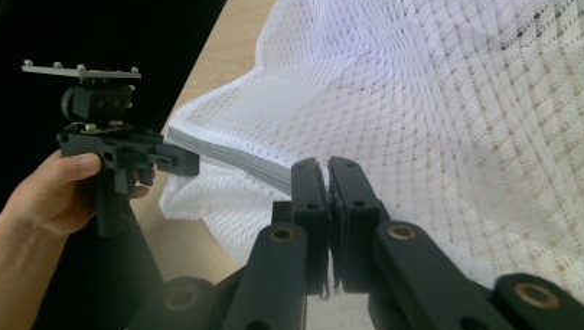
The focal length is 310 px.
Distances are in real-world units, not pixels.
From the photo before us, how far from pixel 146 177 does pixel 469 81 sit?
0.235 m

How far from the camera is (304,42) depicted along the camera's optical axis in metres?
0.261

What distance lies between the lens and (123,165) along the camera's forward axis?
22.3cm

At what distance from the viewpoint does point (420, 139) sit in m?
0.173

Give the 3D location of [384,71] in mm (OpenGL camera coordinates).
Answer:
(61, 62, -208)

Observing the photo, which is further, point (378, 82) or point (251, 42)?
point (251, 42)

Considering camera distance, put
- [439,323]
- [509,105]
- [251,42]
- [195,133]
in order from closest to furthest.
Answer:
1. [439,323]
2. [509,105]
3. [195,133]
4. [251,42]

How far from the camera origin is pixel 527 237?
11.3 centimetres

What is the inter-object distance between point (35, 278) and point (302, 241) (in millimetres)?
325

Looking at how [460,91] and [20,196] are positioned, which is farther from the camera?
[20,196]

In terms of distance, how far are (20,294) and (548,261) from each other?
377 millimetres

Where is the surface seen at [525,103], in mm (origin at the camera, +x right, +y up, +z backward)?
(104, 28, -138)

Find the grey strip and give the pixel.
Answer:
[228, 160]

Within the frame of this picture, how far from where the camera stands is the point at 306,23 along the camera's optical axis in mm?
255

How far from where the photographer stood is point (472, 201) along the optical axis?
0.139 m

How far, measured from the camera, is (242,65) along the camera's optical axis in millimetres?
382

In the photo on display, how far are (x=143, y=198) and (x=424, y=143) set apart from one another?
1.429 ft

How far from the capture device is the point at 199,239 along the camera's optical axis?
0.309 metres
